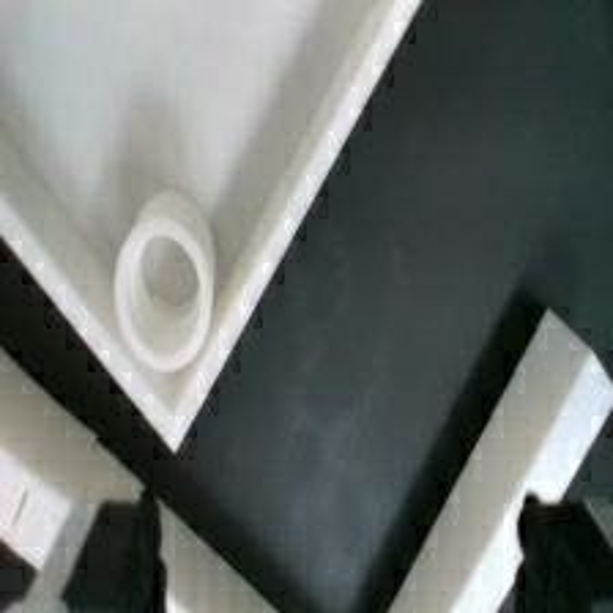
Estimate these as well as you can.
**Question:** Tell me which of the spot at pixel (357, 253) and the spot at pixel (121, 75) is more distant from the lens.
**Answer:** spot at pixel (357, 253)

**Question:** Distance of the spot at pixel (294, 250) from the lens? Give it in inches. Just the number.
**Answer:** 7.4

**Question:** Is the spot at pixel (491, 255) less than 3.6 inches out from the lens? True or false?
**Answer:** False

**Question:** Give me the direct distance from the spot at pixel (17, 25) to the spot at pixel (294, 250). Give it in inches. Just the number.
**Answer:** 4.4

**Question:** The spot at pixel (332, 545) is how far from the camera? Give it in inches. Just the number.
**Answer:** 8.6

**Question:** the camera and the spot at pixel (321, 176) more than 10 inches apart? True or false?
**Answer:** False

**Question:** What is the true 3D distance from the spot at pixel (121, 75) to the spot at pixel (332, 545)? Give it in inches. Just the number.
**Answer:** 6.0

